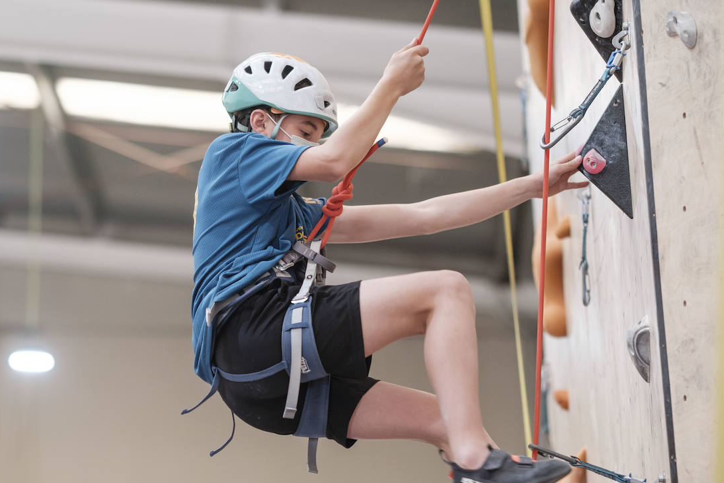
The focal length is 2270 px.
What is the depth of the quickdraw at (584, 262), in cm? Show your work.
Endpoints: (584, 189), (584, 305)
True size ≈ 26.4 cm
Size in the image = 305 − 189 = 116 px
Distance = focal length × true size ÷ size in the image = 2270 × 26.4 ÷ 116 = 516.6 cm
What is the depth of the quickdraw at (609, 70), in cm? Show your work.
Endpoints: (629, 34), (544, 150)
True size ≈ 28.6 cm
Size in the image = √((629 − 544)² + (150 − 34)²) = 144 px
Distance = focal length × true size ÷ size in the image = 2270 × 28.6 ÷ 144 = 450.8 cm
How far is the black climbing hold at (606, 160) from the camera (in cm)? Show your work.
Endpoints: (619, 85), (630, 218)
True size ≈ 27.0 cm
Size in the image = √((630 − 619)² + (218 − 85)²) = 133 px
Distance = focal length × true size ÷ size in the image = 2270 × 27.0 ÷ 133 = 460.8 cm
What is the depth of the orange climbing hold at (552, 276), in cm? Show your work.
Endpoints: (553, 197), (548, 334)
True size ≈ 34.8 cm
Size in the image = √((553 − 548)² + (334 − 197)²) = 137 px
Distance = focal length × true size ÷ size in the image = 2270 × 34.8 ÷ 137 = 576.6 cm
